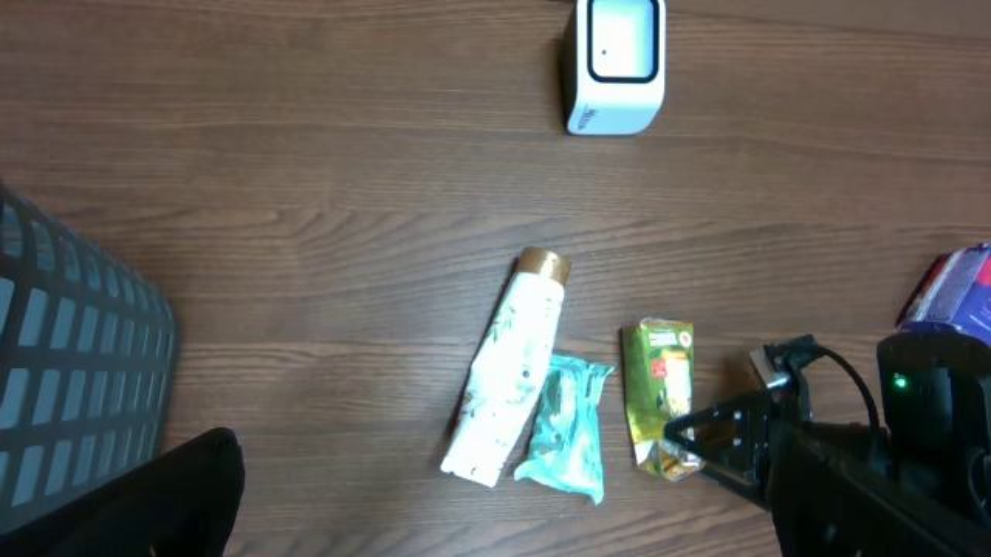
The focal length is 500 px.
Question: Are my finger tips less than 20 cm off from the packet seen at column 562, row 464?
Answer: no

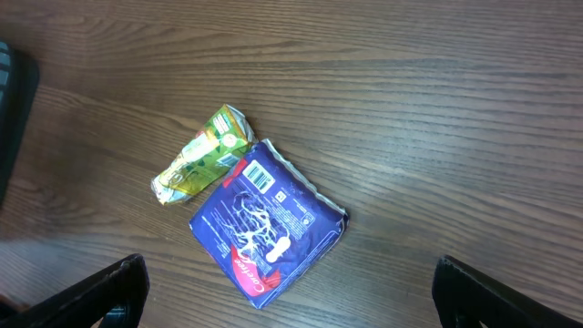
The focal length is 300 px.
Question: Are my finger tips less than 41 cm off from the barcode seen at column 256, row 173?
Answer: yes

